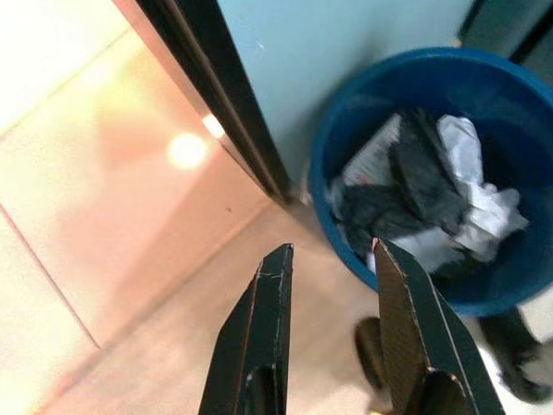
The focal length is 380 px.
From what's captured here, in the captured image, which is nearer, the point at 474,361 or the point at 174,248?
the point at 474,361

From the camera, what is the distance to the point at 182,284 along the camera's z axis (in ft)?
2.260

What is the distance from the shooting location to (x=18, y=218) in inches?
30.85

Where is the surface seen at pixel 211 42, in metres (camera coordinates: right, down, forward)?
(-0.042, -0.107, 0.242)

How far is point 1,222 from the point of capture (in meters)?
0.788

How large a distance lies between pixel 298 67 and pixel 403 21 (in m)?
0.179

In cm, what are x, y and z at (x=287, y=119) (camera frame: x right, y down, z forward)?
(1.3, -10.1, 42.7)

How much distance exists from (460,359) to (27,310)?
858mm

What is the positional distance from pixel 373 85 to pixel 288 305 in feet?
1.386

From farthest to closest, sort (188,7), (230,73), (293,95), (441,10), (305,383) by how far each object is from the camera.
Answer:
(305,383), (441,10), (293,95), (230,73), (188,7)

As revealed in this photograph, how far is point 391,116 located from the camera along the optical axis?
524 mm

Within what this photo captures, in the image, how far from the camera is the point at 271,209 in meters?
0.689

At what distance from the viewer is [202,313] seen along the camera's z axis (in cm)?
67.1

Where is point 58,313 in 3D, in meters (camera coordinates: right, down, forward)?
(-0.412, 0.201, 0.721)

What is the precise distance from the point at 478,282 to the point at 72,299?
696 millimetres

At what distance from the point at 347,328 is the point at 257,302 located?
0.583m

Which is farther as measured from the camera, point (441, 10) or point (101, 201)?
point (101, 201)

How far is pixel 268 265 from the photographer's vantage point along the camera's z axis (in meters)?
0.094

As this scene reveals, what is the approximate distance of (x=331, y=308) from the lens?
63.5cm

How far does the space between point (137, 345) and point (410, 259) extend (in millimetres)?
691

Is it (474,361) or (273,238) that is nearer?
(474,361)

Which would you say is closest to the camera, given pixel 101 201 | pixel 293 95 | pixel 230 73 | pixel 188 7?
pixel 188 7

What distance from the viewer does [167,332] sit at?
2.215 feet
